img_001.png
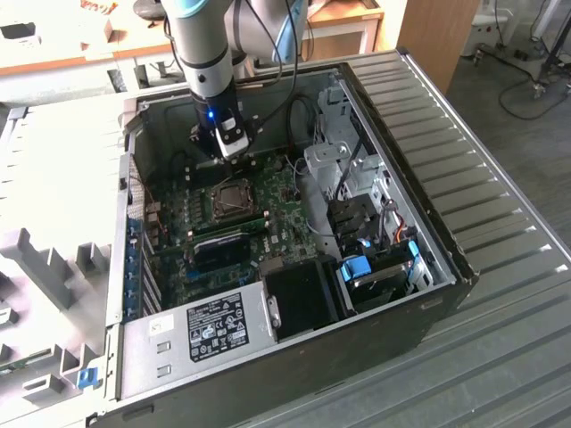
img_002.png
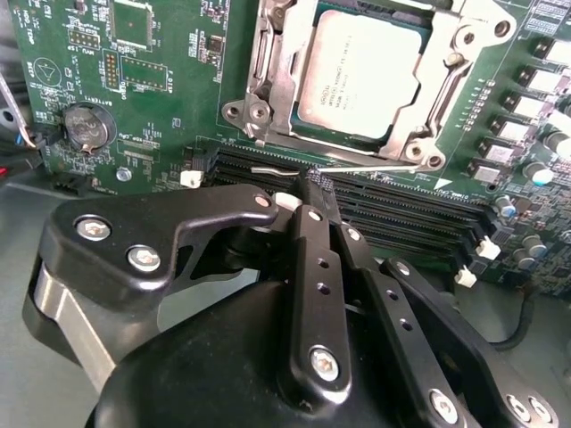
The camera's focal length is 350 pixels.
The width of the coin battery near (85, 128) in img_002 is 0.02 m.
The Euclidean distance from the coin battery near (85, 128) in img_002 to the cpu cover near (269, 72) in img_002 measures 0.09 m.
